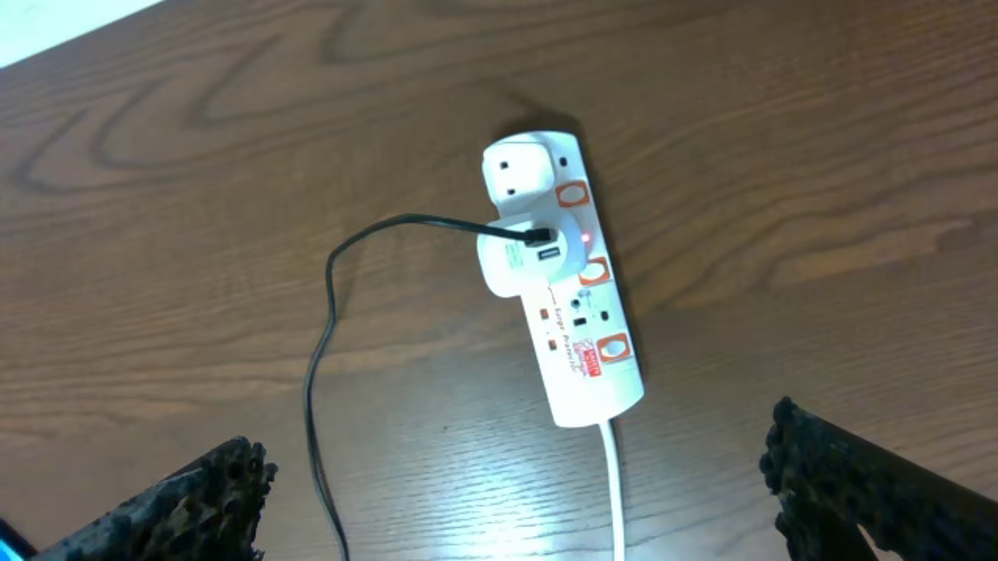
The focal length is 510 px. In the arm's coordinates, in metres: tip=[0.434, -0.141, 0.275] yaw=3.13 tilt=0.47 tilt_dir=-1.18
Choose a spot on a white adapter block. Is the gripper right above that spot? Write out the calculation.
White adapter block: at (563, 281)
Going straight down, the gripper lands at: (568, 330)
Error right in the image ≈ -0.003 m
Error up in the image ≈ 0.033 m
Image right, in the arm's axes = (cos(yaw), sin(yaw)) = (cos(3.13), sin(3.13)) = (-1.000, 0.012)
Image up, in the arm's axes = (-sin(yaw), cos(yaw)) = (-0.012, -1.000)
Move = error right × image right + error up × image up = -0.003 × (-1.000, 0.012) + 0.033 × (-0.012, -1.000) = (0.003, -0.033) m
Target = tip + move = (0.434, -0.141) + (0.003, -0.033) = (0.437, -0.174) m
Length of the move = √(0.003² + (-0.033)²) = 0.033 m
Lined up (within 0.02 m)? 0.033 ≥ 0.02, so no
